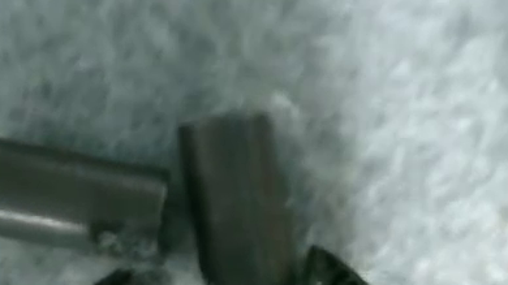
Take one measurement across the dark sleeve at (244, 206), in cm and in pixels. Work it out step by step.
Actual size ≈ 1.8 cm
Edge pixels: (193, 216), (287, 199)
Apparent size = √((287 - 193)² + (216 - 199)²) = 96 px
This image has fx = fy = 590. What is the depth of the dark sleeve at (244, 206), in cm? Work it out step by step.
Distance = focal length · actual size / apparent size = 590 · 1.8 / 96 = 11.1 cm
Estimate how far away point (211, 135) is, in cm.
10.6
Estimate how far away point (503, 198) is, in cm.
12.1
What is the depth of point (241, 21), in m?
0.113
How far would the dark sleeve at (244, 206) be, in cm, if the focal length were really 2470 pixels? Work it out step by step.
Distance = focal length · actual size / apparent size = 2470 · 1.8 / 96 = 46.3 cm
